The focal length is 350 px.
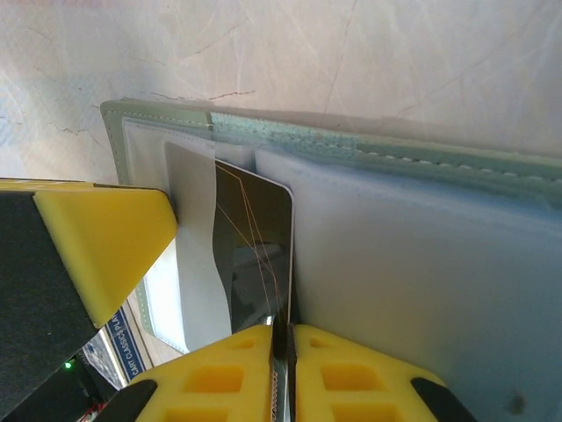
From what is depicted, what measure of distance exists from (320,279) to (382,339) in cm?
1.8

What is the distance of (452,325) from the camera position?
0.06 meters

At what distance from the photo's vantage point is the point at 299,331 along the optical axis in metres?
0.08

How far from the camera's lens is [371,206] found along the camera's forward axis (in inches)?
2.58

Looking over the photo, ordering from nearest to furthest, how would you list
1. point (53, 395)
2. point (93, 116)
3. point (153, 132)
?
1. point (153, 132)
2. point (93, 116)
3. point (53, 395)

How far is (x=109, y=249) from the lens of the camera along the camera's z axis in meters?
0.09

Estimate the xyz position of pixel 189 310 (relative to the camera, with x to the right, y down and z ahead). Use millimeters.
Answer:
(-34, 38, 134)

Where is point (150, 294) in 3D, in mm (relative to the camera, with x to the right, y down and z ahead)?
(-58, 38, 159)

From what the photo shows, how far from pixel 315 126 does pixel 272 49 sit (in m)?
0.02

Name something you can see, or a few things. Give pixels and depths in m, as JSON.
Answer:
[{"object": "dark card", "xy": [255, 255], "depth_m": 0.092}]

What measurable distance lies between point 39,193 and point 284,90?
0.190 feet

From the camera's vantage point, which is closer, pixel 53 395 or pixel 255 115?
pixel 255 115

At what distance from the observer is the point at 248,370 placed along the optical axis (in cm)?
6.7

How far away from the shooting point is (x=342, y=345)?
0.07 meters

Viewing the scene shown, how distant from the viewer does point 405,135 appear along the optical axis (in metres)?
0.06

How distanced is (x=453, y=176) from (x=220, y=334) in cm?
9.5

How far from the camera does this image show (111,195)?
0.293 ft

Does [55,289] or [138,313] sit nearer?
[55,289]
